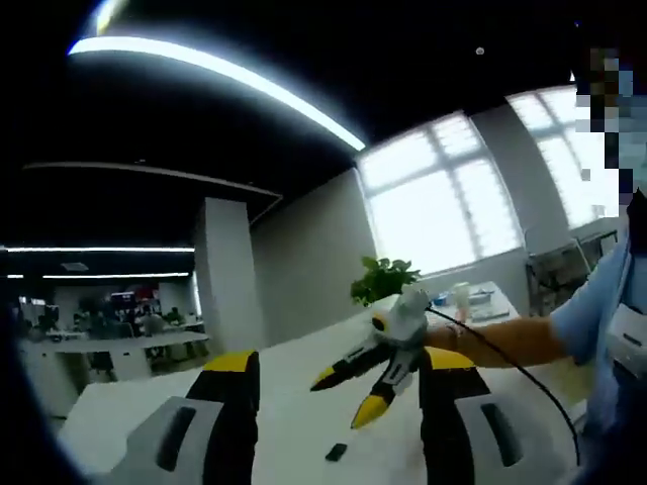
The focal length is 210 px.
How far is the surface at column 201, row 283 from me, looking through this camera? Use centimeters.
236.4

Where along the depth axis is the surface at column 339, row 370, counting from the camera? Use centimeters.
28.1

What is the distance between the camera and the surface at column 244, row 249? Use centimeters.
261.3

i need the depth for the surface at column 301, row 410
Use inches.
14.2

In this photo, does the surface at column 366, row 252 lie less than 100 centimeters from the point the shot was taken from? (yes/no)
No.

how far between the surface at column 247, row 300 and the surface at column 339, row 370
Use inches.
97.1

